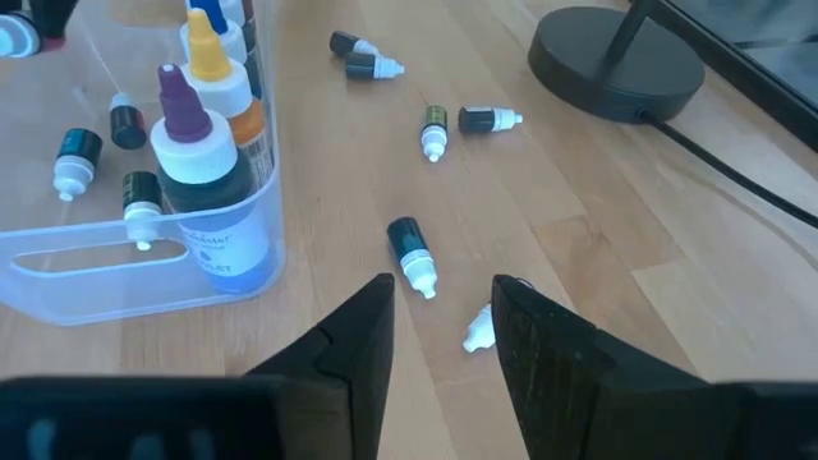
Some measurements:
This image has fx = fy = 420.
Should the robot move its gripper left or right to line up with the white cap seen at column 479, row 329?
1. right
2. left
1
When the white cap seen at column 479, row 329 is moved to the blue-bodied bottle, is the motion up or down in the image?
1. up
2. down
1
